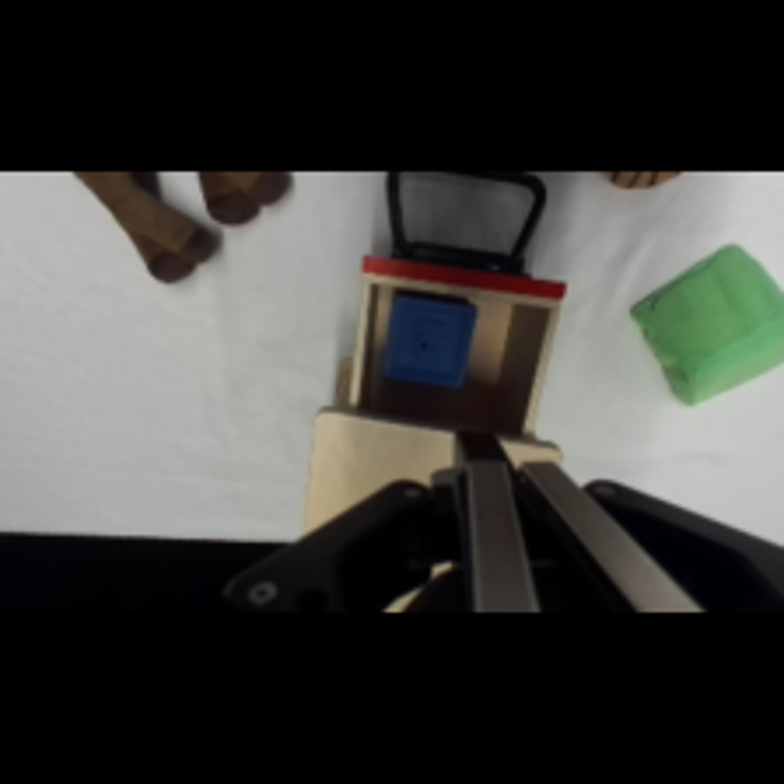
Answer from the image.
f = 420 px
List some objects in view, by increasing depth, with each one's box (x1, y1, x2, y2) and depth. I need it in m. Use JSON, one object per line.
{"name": "blue block", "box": [385, 294, 480, 388], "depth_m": 0.284}
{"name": "brown plush toy", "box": [77, 172, 290, 284], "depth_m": 0.291}
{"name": "green block", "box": [634, 245, 784, 406], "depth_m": 0.297}
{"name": "wooden drawer box", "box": [343, 259, 567, 434], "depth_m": 0.310}

